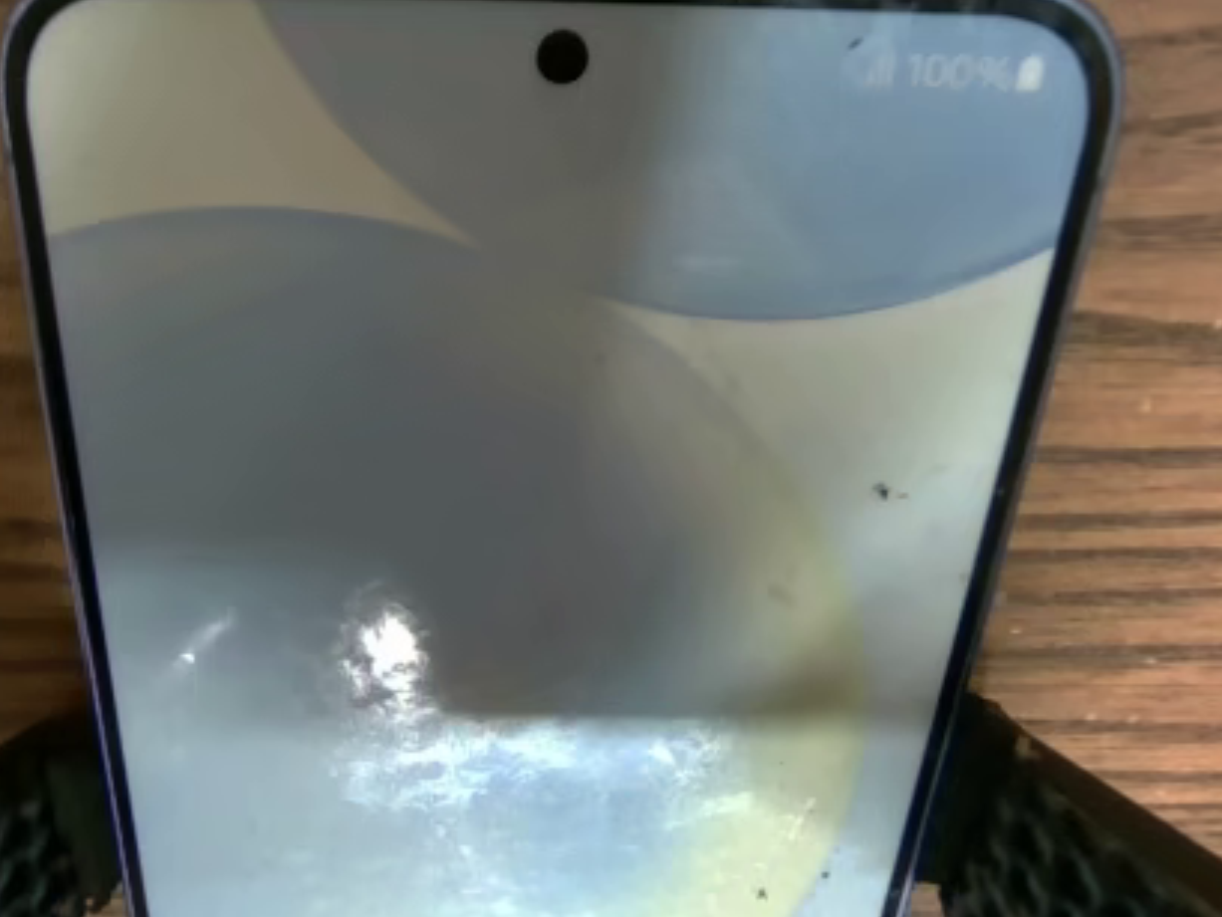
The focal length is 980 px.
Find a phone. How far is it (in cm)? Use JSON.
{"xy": [551, 264], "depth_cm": 6.8}
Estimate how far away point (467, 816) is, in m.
0.09
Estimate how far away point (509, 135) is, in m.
0.07
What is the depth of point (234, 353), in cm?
7.1
